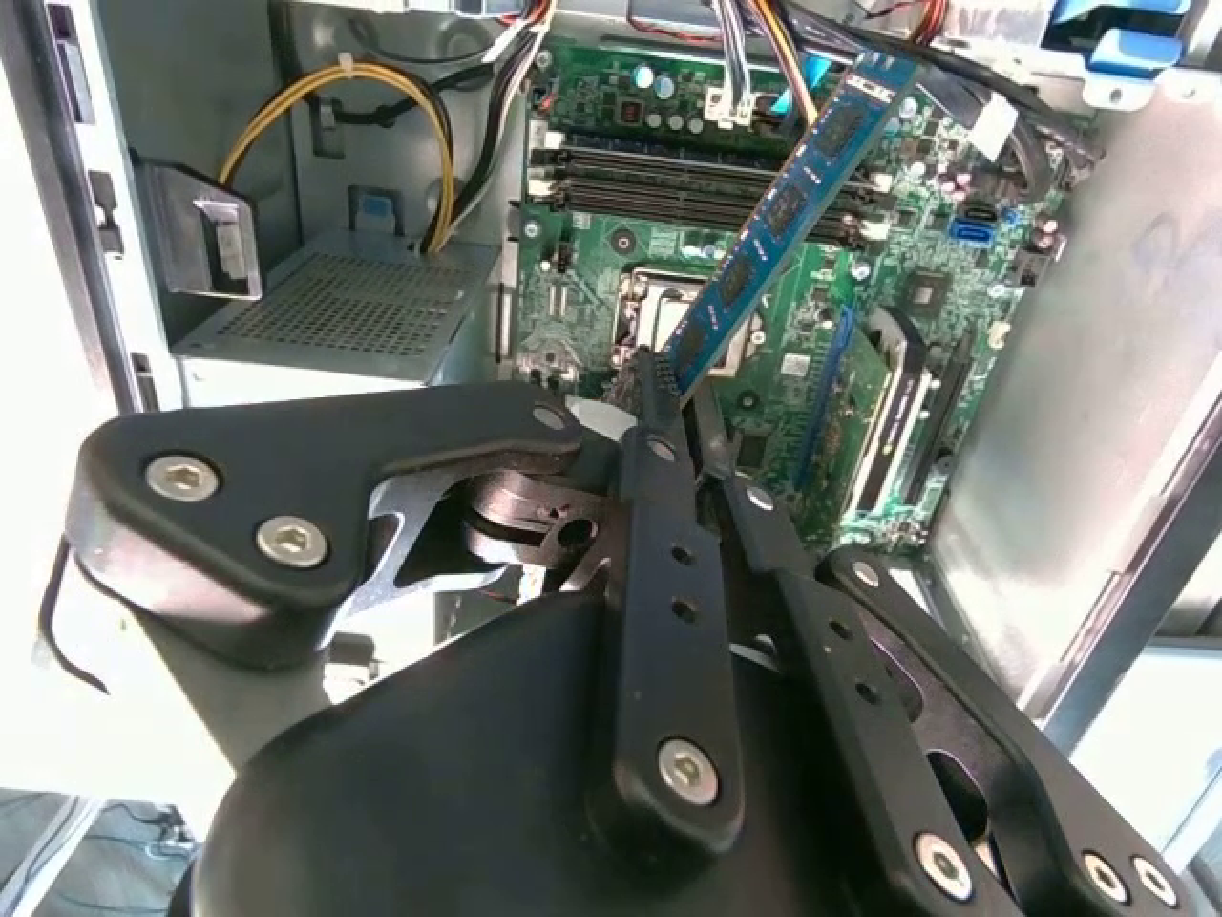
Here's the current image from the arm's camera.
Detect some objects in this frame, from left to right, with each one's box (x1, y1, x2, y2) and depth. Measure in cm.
- yellow cable: [220, 61, 454, 252]; 27.5 cm
- green expansion card: [512, 40, 1065, 552]; 34.5 cm
- yellow cable: [752, 0, 817, 126]; 26.2 cm

